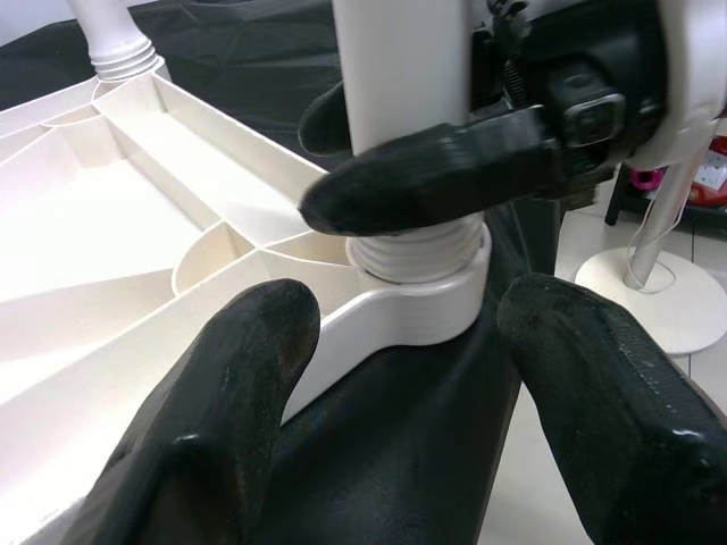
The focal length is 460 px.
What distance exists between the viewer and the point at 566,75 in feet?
0.354

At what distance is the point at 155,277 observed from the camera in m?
0.185

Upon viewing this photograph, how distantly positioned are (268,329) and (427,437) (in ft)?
0.315

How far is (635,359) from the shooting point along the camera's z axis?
0.204 feet

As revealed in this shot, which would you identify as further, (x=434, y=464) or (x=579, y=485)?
(x=434, y=464)

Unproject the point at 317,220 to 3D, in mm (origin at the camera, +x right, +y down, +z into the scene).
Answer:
(-15, -15, 132)

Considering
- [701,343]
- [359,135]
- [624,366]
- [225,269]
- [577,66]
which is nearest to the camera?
[624,366]

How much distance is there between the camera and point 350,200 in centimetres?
12.0

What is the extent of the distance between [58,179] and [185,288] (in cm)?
16.5

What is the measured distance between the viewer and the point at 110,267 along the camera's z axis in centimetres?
21.6

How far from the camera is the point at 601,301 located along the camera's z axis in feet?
0.242

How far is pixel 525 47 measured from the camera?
0.361 feet

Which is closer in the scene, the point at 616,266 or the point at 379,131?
the point at 379,131

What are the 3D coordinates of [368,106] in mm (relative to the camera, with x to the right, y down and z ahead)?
(0, -46, 126)

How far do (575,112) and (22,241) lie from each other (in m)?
0.270

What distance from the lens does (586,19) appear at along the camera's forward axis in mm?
105

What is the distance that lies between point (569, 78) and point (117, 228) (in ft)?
0.735

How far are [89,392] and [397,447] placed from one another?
0.328ft

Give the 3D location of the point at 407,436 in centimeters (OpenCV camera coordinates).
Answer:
(1.3, 5.5, 15.4)

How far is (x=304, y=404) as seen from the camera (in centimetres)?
16.0

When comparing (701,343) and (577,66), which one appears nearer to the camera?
(577,66)

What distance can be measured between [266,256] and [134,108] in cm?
20.4

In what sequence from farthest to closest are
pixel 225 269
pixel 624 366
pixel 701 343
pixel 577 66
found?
pixel 701 343 → pixel 225 269 → pixel 577 66 → pixel 624 366
